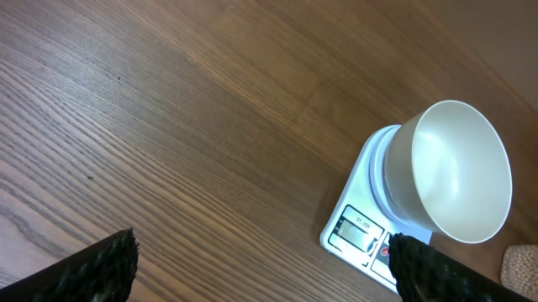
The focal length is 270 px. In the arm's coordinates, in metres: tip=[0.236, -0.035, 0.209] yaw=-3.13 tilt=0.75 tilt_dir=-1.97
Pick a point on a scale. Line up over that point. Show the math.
Scale: pixel (363, 223)
Spot straight below the gripper: (198, 222)
Error right in the image ≈ 0.204 m
Error up in the image ≈ -0.002 m
Image right, in the arm's axes = (cos(yaw), sin(yaw)) = (cos(-3.13), sin(-3.13)) = (-1.000, -0.012)
Image up, in the arm's axes = (-sin(yaw), cos(yaw)) = (0.012, -1.000)
Move = error right * image right + error up * image up = 0.204 * (-1.000, -0.012) + (-0.002) * (0.012, -1.000) = (-0.204, 0.000) m
Target = tip + move = (0.236, -0.035) + (-0.204, 0.000) = (0.032, -0.035) m
Distance to move = sqrt((-0.204)^2 + 0.000^2) = 0.204 m
Lined up already (within 0.02 m)? 0.204 >= 0.02, so no
